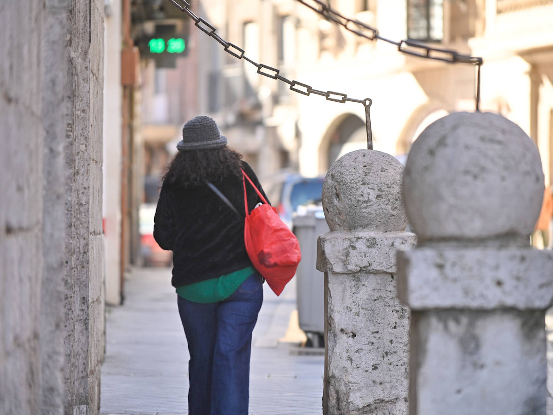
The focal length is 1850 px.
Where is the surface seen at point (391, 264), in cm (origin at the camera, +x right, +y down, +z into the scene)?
(60, 29, 962)

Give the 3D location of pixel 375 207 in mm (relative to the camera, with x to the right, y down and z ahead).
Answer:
(528, 1, 9891)

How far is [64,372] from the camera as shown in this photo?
32.2 ft

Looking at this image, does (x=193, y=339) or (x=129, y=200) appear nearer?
(x=193, y=339)

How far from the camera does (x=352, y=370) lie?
9.73 meters

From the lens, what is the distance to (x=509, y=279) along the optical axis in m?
5.91

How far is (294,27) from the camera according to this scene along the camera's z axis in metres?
68.2

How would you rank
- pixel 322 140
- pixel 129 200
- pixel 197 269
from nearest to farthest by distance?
pixel 197 269 → pixel 129 200 → pixel 322 140

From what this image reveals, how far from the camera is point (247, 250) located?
948 cm

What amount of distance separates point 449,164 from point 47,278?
173 centimetres

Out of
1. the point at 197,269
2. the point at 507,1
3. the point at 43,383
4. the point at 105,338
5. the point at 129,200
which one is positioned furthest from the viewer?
the point at 507,1

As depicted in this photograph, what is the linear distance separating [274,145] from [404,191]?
64645 mm

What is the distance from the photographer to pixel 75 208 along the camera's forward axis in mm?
9742

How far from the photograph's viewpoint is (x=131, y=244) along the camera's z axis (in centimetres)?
3694

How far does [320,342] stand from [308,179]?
59.1ft

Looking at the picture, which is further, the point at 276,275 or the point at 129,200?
the point at 129,200

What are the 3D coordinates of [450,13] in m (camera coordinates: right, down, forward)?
(4.52, -5.02, 48.06)

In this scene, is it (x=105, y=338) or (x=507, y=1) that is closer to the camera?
(x=105, y=338)

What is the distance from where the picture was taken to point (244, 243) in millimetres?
9539

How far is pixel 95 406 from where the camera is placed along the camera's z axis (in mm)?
10578

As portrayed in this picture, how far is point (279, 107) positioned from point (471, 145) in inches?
2546

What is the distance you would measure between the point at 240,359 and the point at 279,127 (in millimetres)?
60346

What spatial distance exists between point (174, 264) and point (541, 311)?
4011mm
